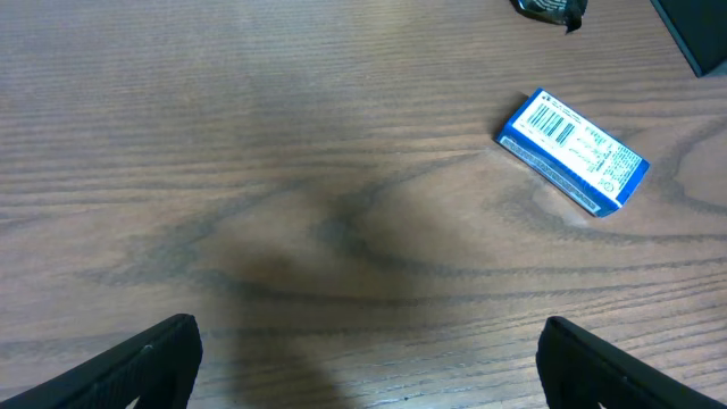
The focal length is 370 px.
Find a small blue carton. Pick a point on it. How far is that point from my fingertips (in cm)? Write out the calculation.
Where the fingertips would meet: pixel (362, 335), depth: about 9.5 cm
Small blue carton: pixel (574, 152), depth: about 20.5 cm
Forward = object depth - fingertip depth = 20.5 - 9.5 = 11.0 cm
Right of the fingertips: about 11.7 cm
Down from the fingertips: about -6.3 cm
Distance = sqrt(forward^2 + right^2 + down^2) = sqrt(11.0^2 + 11.7^2 + (-6.3)^2) = 17.3 cm
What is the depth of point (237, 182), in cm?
21.3
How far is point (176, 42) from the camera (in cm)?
24.5
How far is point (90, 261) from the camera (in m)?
0.194
